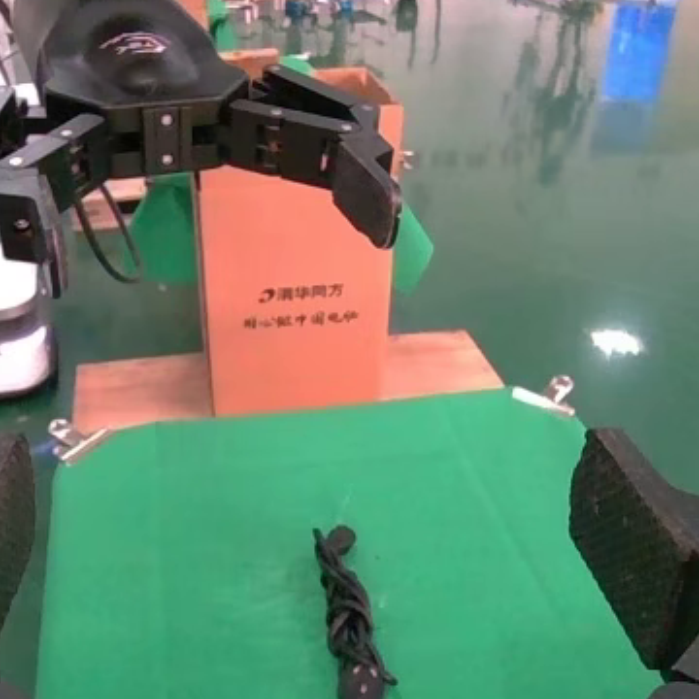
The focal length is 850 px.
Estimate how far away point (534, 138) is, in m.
1.883
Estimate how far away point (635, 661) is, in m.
0.682
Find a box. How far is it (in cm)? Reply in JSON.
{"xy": [298, 274], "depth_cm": 93.5}
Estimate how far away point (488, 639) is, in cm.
70.6
